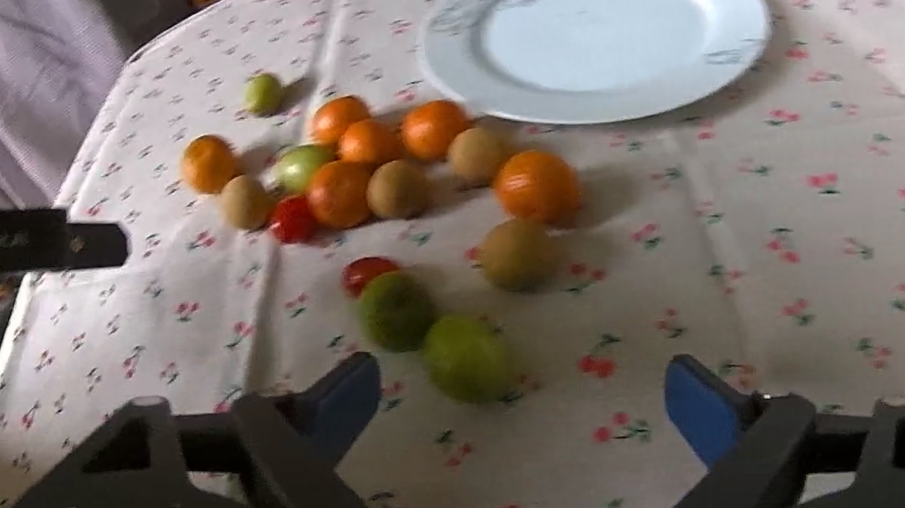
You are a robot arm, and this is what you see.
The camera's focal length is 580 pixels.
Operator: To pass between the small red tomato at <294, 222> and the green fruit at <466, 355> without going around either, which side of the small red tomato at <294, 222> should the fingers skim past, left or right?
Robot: Right.
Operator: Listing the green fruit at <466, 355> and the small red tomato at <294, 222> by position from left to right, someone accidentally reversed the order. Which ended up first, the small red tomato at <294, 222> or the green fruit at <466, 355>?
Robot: The green fruit.
